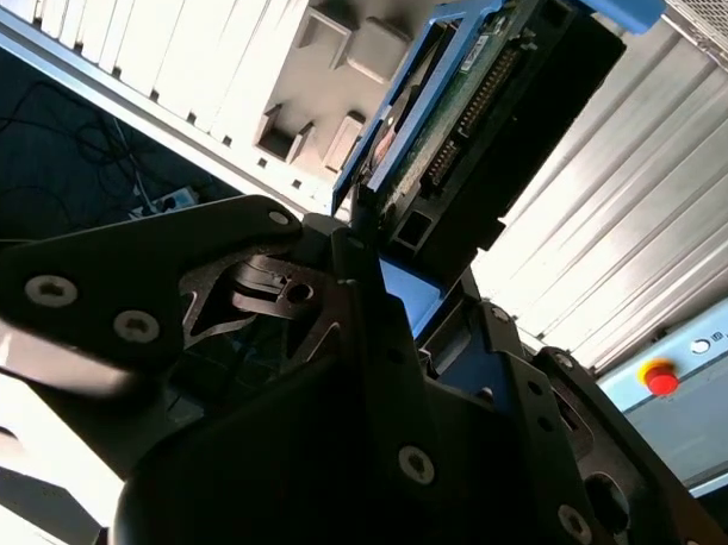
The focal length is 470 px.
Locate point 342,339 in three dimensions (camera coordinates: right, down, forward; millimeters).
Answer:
(-4, 13, 91)

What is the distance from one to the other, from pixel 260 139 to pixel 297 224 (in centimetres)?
32.9

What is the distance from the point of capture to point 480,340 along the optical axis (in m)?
0.117

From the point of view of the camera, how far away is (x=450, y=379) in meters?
0.121

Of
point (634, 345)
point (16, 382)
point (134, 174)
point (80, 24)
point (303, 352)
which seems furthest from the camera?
point (134, 174)

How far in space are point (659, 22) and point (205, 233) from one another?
42.5 cm

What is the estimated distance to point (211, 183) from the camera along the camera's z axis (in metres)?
1.386

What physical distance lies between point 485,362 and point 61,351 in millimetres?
84

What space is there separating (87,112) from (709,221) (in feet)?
4.834

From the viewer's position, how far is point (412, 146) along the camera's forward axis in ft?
0.497

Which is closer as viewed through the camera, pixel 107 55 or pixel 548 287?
pixel 107 55

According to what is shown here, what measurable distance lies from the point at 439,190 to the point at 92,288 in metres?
0.086

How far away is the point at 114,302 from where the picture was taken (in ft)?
0.234

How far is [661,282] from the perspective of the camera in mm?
480

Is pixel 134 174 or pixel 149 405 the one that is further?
pixel 134 174

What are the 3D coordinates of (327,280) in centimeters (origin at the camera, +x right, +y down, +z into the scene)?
(-0.9, 0.2, 11.0)

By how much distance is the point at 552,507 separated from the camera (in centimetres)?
7.2

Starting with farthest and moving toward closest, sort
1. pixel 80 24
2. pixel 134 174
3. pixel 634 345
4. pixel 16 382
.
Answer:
pixel 134 174
pixel 634 345
pixel 80 24
pixel 16 382

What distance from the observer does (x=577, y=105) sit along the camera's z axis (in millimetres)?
114

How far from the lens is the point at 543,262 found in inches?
19.12

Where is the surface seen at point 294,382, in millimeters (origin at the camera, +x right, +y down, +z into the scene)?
(-11, 18, 78)

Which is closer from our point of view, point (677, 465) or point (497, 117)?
point (497, 117)
